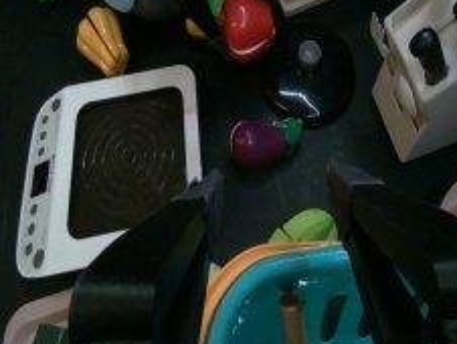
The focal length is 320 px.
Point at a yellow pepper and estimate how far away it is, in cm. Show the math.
Position in the image: (102, 33)
Edge pixels: (78, 50), (122, 35)
Size in pixels = sqrt((122 - 78)^2 + (50 - 35)^2) = 46 px
Actual size: about 5.5 cm
Depth = focal length * actual size / size in pixels = 320 * 5.5 / 46 = 38.3 cm
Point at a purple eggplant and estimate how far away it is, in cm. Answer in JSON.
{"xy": [259, 140], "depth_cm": 32.4}
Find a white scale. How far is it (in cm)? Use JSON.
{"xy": [114, 158], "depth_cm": 32.7}
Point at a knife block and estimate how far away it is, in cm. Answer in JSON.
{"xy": [455, 102], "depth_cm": 27.2}
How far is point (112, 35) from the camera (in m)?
0.385
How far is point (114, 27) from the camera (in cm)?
39.0
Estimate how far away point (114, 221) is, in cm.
30.2
